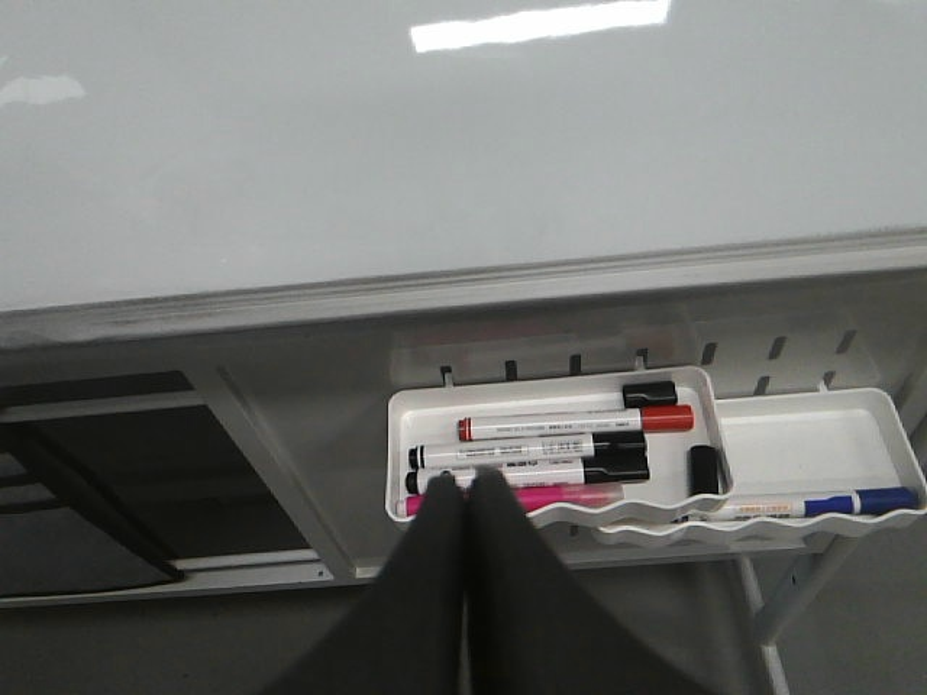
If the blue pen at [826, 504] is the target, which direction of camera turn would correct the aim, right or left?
Right.

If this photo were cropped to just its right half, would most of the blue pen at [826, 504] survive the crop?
Yes.

